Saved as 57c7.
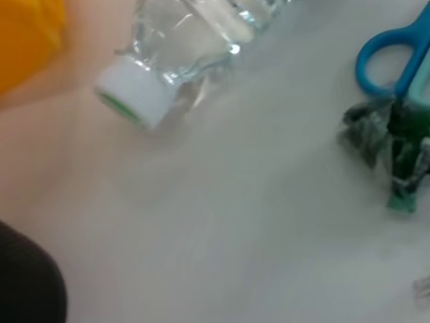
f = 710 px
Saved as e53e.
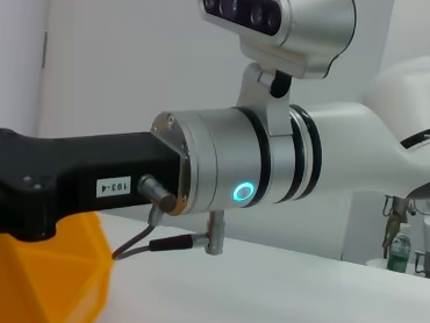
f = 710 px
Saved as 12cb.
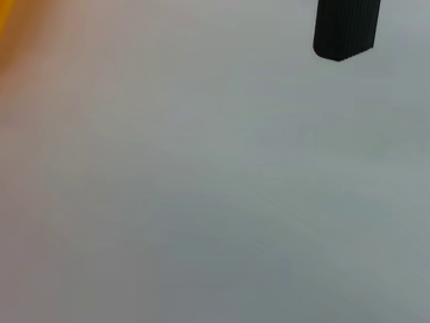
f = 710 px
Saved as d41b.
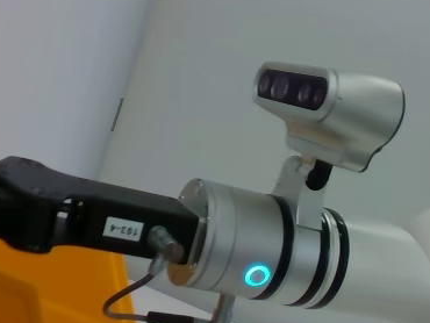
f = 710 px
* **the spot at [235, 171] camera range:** 85.2 centimetres.
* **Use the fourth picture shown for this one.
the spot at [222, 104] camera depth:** 86.3 centimetres.
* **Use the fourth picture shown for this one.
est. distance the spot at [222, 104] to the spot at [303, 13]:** 14.4 centimetres.
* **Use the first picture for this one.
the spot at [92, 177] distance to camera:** 32.2 centimetres.
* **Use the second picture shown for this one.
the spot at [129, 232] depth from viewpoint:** 80.1 centimetres.
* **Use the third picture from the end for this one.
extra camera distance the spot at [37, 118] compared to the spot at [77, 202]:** 50.0 centimetres.
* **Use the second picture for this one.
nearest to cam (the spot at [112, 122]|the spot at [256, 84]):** The spot at [256, 84].
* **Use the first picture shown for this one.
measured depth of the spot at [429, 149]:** 26.0 centimetres.
